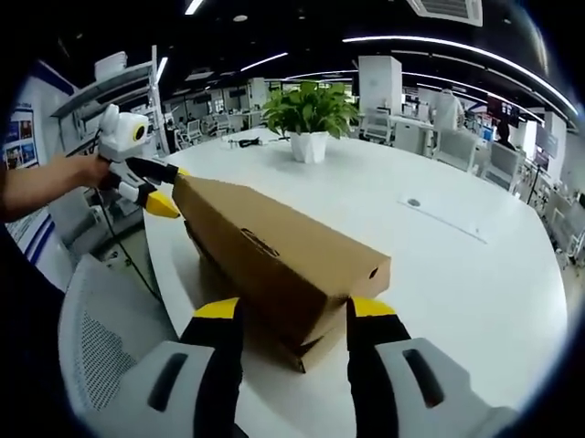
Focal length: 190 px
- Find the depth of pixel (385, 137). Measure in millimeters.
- Around 2734 millimetres.
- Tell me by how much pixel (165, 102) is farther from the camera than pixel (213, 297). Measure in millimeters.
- Around 4470 millimetres.
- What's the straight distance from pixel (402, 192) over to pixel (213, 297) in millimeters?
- Around 556 millimetres.
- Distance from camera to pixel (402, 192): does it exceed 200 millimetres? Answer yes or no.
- Yes.
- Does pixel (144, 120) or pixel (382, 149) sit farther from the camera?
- Pixel (382, 149).
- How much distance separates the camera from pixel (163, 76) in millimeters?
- Around 3546 millimetres.
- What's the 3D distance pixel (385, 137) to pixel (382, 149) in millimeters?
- Around 2291 millimetres.
